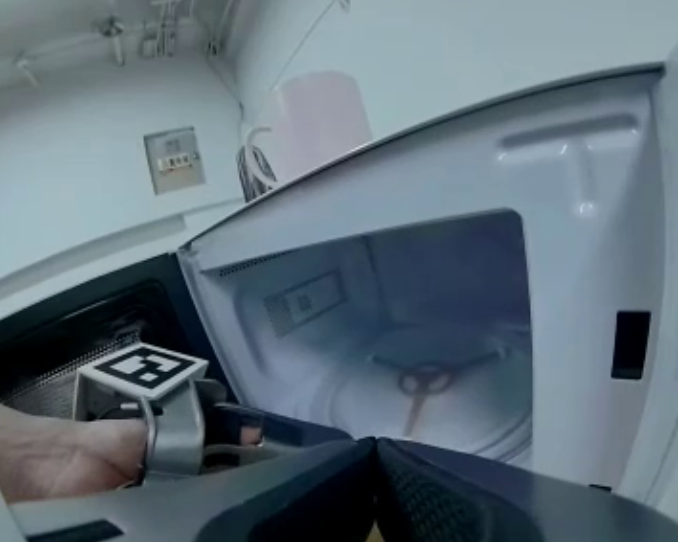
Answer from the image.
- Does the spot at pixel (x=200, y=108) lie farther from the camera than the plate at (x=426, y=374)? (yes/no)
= Yes
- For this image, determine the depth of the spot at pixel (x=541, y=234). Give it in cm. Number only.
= 7.0
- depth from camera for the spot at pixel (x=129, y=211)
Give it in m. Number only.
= 2.150
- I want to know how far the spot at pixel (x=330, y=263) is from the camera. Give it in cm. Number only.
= 41.1
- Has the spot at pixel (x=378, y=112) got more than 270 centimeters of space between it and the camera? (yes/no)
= No
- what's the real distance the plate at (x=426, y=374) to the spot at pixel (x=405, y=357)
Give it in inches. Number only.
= 1.8
